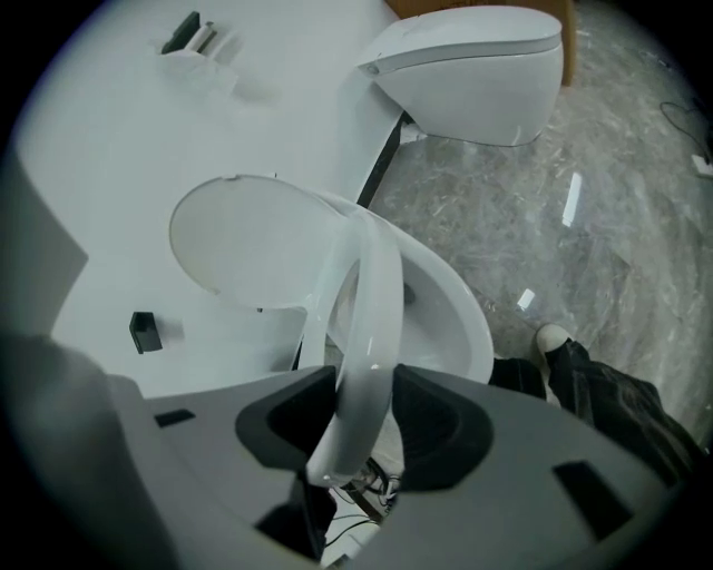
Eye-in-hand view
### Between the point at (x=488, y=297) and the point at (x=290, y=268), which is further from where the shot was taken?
The farther one is the point at (x=488, y=297).

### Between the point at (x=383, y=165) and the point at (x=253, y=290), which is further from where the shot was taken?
The farther one is the point at (x=383, y=165).

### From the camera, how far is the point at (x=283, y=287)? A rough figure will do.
The camera is 475 mm from the point at (x=283, y=287).

